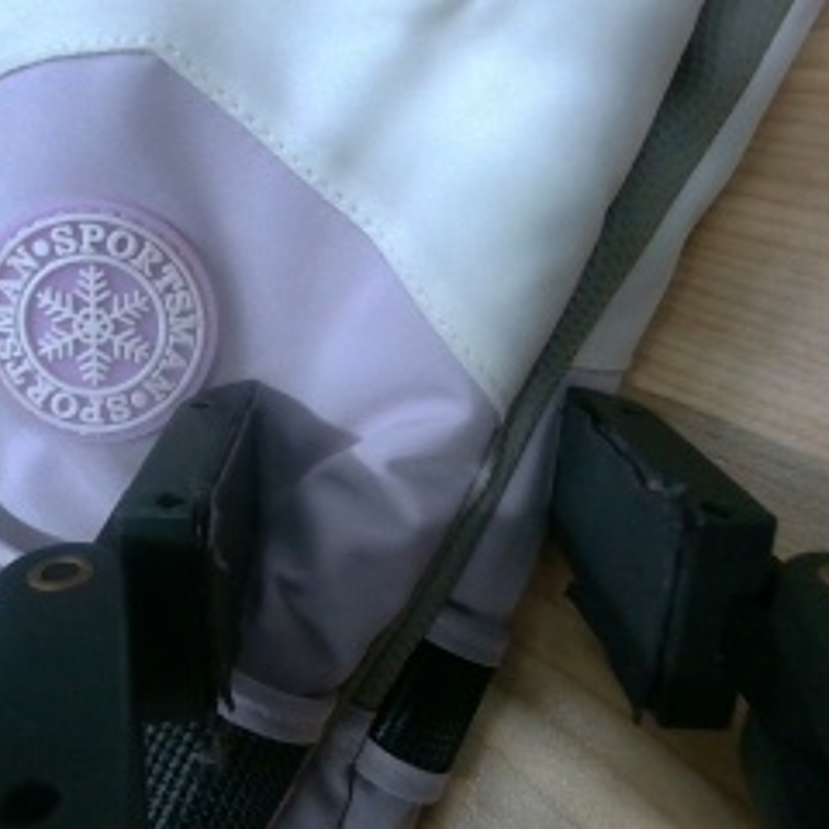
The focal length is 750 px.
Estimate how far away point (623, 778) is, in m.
0.100
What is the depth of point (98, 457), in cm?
10.8
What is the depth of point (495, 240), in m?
0.090
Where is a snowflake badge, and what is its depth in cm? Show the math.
Pixel: (94, 322)
Endpoints: (94, 212), (94, 433)
Size in pixels = 433 - 212 = 221 px
Actual size: about 3.0 cm
Distance from the camera = focal length * actual size / size in pixels = 750 * 3.0 / 221 = 10.2 cm
